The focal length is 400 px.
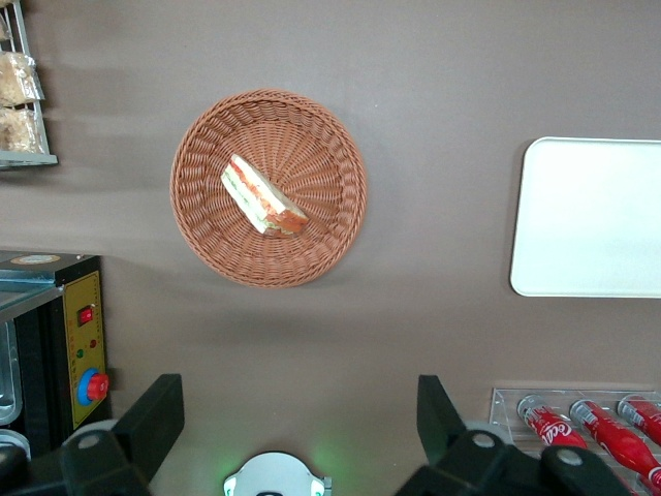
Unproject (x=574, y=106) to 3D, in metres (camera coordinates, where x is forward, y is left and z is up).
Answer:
(0.632, -0.384, 0.233)

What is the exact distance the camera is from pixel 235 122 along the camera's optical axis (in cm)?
60.4

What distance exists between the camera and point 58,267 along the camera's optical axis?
57.0cm

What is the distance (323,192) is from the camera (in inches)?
25.07

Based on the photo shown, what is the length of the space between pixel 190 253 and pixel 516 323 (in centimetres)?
57.6

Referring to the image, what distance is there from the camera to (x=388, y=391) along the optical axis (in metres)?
0.724

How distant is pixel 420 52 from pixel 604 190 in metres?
0.378

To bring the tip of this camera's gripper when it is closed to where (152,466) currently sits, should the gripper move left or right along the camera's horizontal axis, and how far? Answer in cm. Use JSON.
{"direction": "left", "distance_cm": 4.4}

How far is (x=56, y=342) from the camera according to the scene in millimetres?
554

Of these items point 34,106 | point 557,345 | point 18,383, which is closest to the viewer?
point 18,383

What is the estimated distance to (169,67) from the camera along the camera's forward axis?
23.92 inches

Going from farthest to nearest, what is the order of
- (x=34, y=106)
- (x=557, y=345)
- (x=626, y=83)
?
(x=557, y=345) > (x=626, y=83) > (x=34, y=106)

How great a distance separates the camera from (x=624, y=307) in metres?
0.701

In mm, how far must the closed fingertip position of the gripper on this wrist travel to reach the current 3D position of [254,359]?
573

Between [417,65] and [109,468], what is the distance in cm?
64.9

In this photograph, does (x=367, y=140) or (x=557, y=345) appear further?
(x=557, y=345)

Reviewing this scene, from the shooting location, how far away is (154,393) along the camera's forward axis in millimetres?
130

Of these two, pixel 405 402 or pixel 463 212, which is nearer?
pixel 463 212

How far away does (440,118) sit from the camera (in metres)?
0.632

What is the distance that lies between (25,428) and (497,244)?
30.05 inches

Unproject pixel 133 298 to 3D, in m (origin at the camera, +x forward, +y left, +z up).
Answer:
(0.679, 0.340, -0.076)

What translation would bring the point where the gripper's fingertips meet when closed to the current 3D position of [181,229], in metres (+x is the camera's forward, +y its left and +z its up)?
(0.442, 0.218, 0.088)

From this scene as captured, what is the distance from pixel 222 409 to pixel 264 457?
0.114m

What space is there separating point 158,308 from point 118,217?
16.5 cm

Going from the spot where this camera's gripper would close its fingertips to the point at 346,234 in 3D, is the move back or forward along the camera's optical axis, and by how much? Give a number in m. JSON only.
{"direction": "forward", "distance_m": 0.448}

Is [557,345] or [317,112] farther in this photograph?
[557,345]

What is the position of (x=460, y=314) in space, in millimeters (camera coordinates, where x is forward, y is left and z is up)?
(698, -221, -107)
